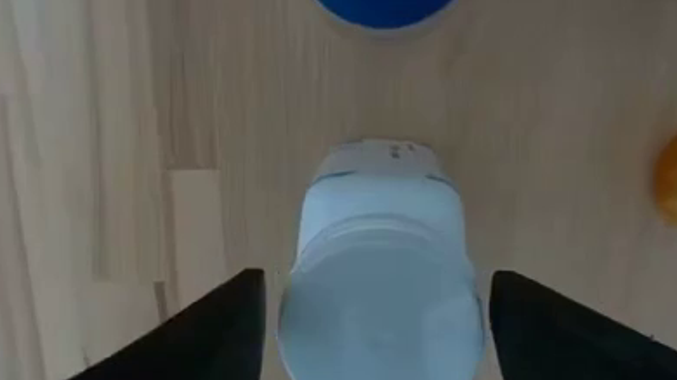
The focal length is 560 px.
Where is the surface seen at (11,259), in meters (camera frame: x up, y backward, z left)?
(-0.031, -0.247, 0.145)

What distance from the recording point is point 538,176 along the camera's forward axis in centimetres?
17.6

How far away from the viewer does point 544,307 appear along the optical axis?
0.284 feet

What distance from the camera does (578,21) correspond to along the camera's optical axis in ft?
0.541

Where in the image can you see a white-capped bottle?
(382,307)

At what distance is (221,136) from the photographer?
0.738ft

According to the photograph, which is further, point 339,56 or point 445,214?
point 339,56

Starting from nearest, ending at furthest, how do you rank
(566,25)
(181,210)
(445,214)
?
(445,214), (566,25), (181,210)

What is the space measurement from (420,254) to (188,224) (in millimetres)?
158

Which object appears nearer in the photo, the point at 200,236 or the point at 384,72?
the point at 384,72

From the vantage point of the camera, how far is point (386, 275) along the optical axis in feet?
0.323

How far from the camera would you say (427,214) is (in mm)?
118

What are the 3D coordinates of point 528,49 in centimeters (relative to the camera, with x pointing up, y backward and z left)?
(4.2, -16.7, -5.6)

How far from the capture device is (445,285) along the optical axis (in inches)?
3.87

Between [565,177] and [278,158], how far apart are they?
0.296 feet

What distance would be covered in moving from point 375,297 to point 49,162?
18.8 centimetres

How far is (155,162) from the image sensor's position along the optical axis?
23.0 cm

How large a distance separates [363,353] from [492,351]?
10.4 centimetres
